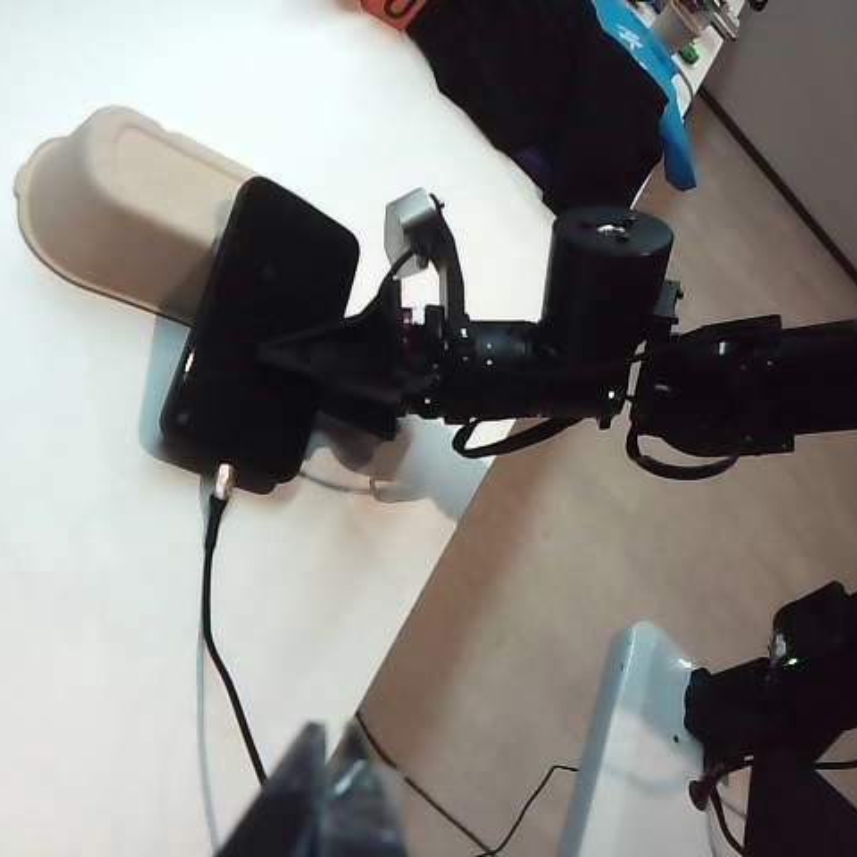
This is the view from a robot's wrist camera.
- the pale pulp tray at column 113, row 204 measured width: 11.5 centimetres.
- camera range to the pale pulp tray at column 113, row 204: 41.9 centimetres.
